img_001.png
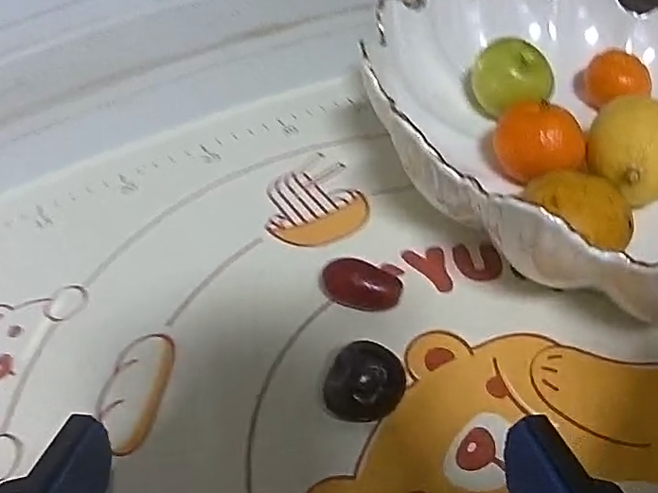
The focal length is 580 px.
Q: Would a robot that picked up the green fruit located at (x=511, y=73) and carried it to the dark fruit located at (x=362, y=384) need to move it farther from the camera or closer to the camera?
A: closer
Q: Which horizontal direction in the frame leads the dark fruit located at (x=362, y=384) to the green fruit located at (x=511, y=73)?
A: right
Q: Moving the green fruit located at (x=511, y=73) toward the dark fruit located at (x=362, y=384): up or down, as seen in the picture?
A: down
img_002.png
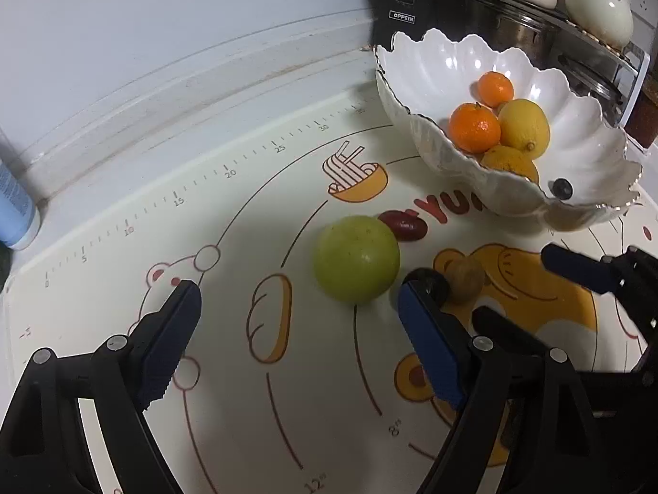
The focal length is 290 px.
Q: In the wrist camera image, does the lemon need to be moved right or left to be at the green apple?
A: left
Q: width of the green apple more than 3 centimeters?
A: yes
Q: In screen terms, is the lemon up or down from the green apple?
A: up
